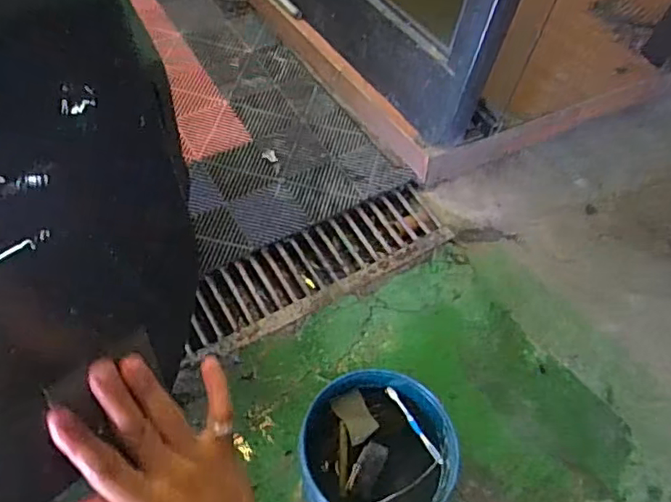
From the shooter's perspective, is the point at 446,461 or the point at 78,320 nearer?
the point at 78,320

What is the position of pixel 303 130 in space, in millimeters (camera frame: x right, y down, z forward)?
(-114, -428, 2057)

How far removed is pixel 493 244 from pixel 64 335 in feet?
4.227

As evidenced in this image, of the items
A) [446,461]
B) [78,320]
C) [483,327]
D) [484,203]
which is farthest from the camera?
[484,203]

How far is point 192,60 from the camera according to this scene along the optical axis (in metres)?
2.239

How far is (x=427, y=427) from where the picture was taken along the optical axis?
1188 mm

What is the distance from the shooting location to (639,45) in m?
2.434

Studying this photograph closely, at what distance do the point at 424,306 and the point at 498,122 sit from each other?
27.27 inches

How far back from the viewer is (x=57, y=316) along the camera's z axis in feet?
3.119

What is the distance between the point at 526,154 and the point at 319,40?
0.859 meters

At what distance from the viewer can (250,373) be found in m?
1.507

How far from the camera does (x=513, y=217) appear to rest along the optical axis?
2.024m

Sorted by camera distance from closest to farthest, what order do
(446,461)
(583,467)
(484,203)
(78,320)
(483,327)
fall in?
(78,320) < (446,461) < (583,467) < (483,327) < (484,203)

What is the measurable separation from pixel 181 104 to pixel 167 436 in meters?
1.860

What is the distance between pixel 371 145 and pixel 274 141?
1.114ft

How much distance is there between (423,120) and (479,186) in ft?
1.111

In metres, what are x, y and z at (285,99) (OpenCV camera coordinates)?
(-0.186, -0.559, 2.145)

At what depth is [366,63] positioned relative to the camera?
200.5 centimetres

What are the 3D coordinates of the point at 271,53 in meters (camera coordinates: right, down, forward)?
(-0.245, -0.762, 2.237)

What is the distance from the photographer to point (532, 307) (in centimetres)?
171.7

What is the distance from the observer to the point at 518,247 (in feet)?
6.637

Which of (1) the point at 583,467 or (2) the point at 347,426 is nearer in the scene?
(2) the point at 347,426

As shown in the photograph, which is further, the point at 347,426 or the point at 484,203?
the point at 484,203
